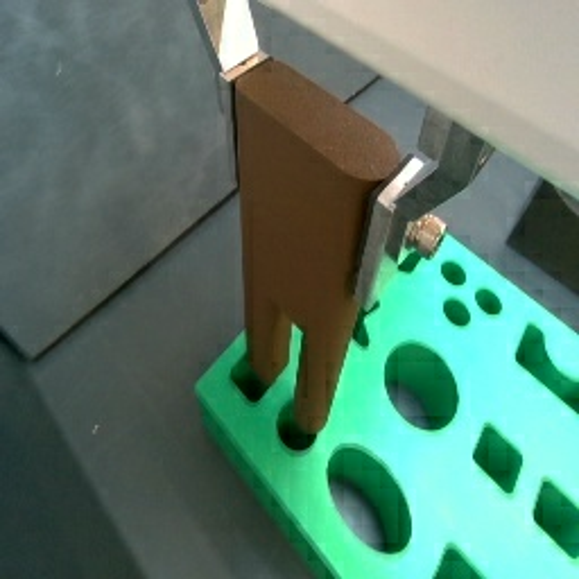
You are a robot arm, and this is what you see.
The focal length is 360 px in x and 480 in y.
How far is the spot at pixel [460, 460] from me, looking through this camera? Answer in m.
Approx. 0.224 m
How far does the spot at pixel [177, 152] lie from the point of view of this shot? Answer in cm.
Approx. 35.1 cm
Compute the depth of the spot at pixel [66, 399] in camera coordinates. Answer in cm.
Approx. 27.7 cm
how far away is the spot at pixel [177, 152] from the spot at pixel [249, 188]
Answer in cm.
Approx. 23.5 cm
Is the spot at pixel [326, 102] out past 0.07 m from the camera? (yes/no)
Yes
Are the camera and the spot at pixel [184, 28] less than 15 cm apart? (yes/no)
No
